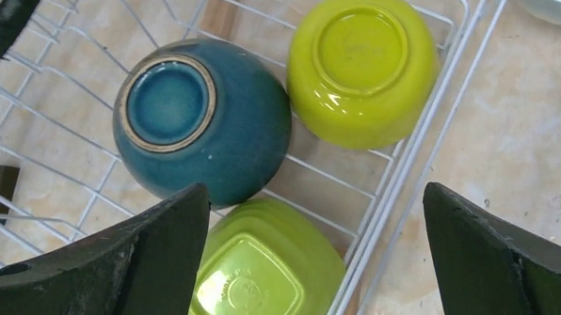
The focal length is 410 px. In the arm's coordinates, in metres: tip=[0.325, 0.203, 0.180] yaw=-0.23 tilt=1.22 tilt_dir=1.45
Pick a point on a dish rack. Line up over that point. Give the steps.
Dish rack: at (28, 120)
Going straight down, the gripper lands at: (384, 234)
Error right in the image: about -0.371 m
Error up in the image: about 0.126 m
Image right, in the arm's axes = (cos(yaw), sin(yaw)) = (cos(-0.23), sin(-0.23)) = (0.974, -0.228)
Image up, in the arm's axes = (-sin(yaw), cos(yaw)) = (0.228, 0.974)
Move = error right * image right + error up * image up = -0.371 * (0.974, -0.228) + 0.126 * (0.228, 0.974) = (-0.333, 0.207) m
Goal = tip + move = (0.325, 0.203) + (-0.333, 0.207) = (-0.008, 0.410) m
Length of the move = sqrt((-0.333)^2 + 0.207^2) = 0.392 m
Lined up before moving (within 0.02 m)? 0.392 >= 0.02, so no
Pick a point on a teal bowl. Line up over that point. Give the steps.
Teal bowl: at (202, 104)
Going straight down, the gripper lands at: (384, 234)
Error right in the image: about -0.094 m
Error up in the image: about 0.071 m
Image right, in the arm's axes = (cos(yaw), sin(yaw)) = (cos(-0.23), sin(-0.23)) = (0.974, -0.228)
Image up, in the arm's axes = (-sin(yaw), cos(yaw)) = (0.228, 0.974)
Move = error right * image right + error up * image up = -0.094 * (0.974, -0.228) + 0.071 * (0.228, 0.974) = (-0.075, 0.091) m
Goal = tip + move = (0.325, 0.203) + (-0.075, 0.091) = (0.250, 0.294) m
Length of the move = sqrt((-0.075)^2 + 0.091^2) = 0.118 m
Lined up before moving (within 0.02 m)? 0.118 >= 0.02, so no
